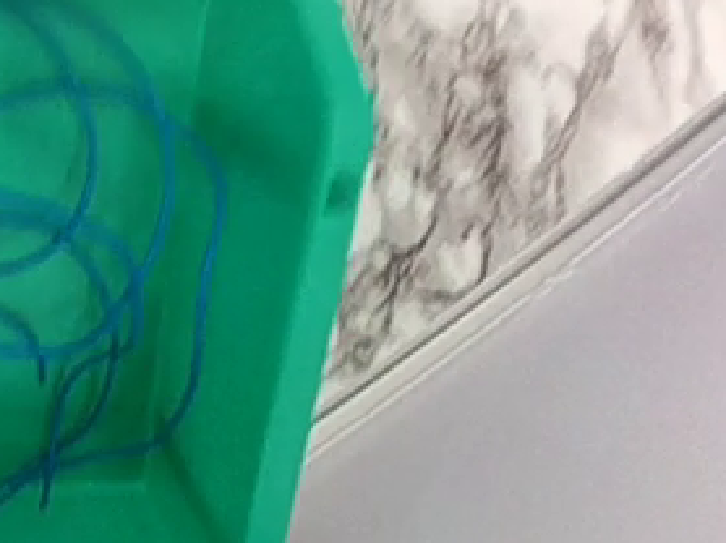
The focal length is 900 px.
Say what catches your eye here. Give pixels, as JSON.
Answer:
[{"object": "blue cable", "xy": [1, 280]}]

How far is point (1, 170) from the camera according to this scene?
0.211 meters

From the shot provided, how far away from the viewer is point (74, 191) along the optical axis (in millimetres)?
221

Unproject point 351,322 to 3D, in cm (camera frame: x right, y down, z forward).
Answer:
(-0.4, 1.5, 27.5)

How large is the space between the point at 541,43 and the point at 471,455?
0.144 meters

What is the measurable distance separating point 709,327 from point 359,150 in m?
0.197

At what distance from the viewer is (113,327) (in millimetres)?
238

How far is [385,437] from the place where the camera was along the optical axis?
13.24 inches

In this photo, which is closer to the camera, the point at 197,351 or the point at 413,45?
the point at 197,351

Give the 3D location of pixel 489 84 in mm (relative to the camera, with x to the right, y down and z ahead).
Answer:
(39, -56, 267)

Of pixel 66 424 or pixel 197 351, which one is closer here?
pixel 197 351

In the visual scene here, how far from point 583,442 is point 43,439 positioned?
17.7 centimetres

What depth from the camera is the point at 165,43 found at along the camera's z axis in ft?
0.715

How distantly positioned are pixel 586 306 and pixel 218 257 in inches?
7.17

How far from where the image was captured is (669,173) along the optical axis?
35.0cm

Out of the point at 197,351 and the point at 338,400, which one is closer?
the point at 197,351

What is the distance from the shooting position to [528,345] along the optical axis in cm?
34.3

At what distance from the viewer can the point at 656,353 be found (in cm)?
31.5
